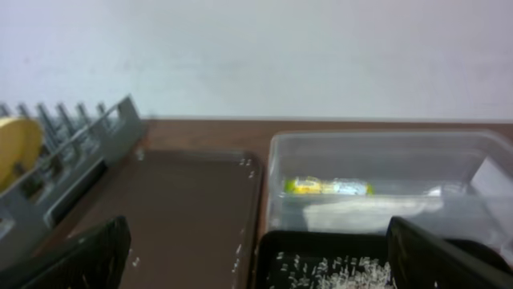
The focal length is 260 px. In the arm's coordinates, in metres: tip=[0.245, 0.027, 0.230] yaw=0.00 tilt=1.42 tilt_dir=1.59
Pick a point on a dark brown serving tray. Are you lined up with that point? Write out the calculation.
Dark brown serving tray: at (184, 193)
Going straight down, the gripper lands: below the picture
Error right in the picture: about -0.147 m
Error up in the picture: about 0.268 m
Picture right, in the arm's axes = (cos(yaw), sin(yaw)) = (cos(0.00), sin(0.00)) = (1.000, 0.000)
Picture up, in the arm's axes = (-sin(yaw), cos(yaw)) = (0.000, 1.000)
Move = error right * picture right + error up * picture up = -0.147 * (1.000, 0.000) + 0.268 * (0.000, 1.000) = (-0.147, 0.268) m
Target = tip + move = (0.245, 0.027) + (-0.147, 0.268) = (0.098, 0.295) m
Distance to move = sqrt((-0.147)^2 + 0.268^2) = 0.306 m
Lined up (within 0.02 m)? 0.306 >= 0.02, so no
